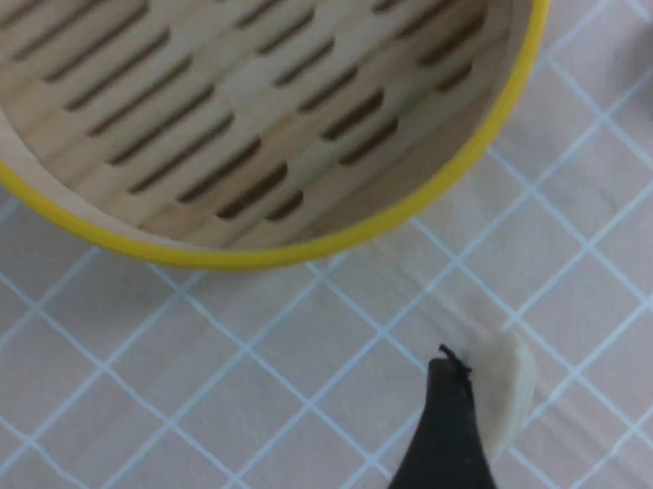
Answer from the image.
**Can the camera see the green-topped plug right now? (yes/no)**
no

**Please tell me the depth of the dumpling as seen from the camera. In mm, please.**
281 mm

